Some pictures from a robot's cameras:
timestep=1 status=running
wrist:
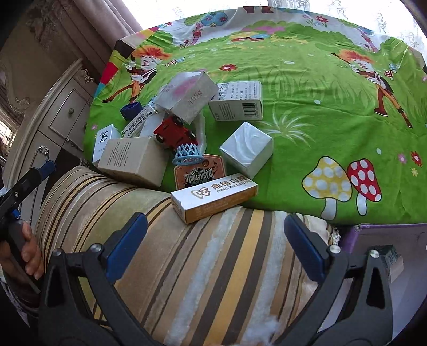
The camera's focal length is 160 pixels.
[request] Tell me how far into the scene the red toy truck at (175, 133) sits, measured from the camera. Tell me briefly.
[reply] Close to 19.7 centimeters.
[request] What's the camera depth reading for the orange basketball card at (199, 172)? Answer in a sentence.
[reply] The orange basketball card at (199, 172) sits about 18.9 centimeters away.
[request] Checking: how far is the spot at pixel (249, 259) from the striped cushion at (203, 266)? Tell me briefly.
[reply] 3.2 centimeters or so.
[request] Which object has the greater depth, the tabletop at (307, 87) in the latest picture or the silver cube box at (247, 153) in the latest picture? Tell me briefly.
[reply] The tabletop, I'd say.
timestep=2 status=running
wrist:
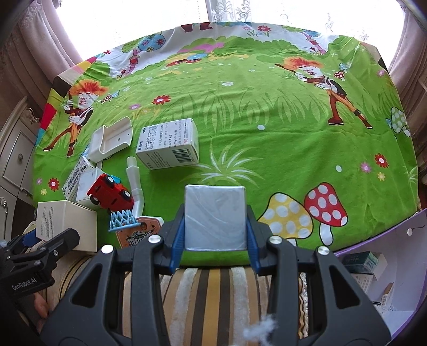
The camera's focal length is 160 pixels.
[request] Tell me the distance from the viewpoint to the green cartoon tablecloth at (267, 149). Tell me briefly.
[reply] Roughly 19.6 centimeters from the viewpoint.
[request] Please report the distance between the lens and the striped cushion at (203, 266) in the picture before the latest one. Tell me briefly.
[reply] 9.5 centimeters.
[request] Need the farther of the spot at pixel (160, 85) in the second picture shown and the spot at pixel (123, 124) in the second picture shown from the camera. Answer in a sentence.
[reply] The more distant is the spot at pixel (160, 85) in the second picture shown.
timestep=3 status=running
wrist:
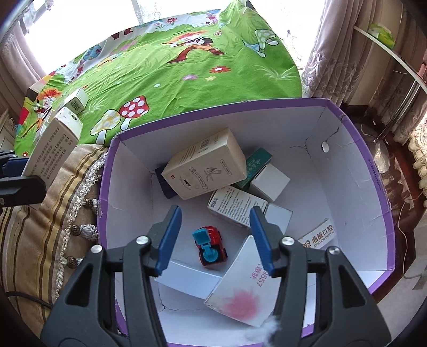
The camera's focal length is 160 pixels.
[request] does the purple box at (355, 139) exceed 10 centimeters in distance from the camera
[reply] Yes.
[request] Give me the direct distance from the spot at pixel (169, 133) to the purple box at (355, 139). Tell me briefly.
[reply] Approximately 24.0 centimeters.
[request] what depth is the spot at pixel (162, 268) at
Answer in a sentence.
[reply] It's roughly 6.6 centimeters from the lens.
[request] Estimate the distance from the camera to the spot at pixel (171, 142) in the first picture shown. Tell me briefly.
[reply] Somewhere near 20.2 centimeters.
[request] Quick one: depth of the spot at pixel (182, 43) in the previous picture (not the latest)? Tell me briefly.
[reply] Looks like 42.1 centimeters.
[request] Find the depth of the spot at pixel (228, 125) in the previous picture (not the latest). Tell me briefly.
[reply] Depth: 22.3 centimeters.
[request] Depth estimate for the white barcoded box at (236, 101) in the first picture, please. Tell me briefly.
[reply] 19.2 centimeters or so.
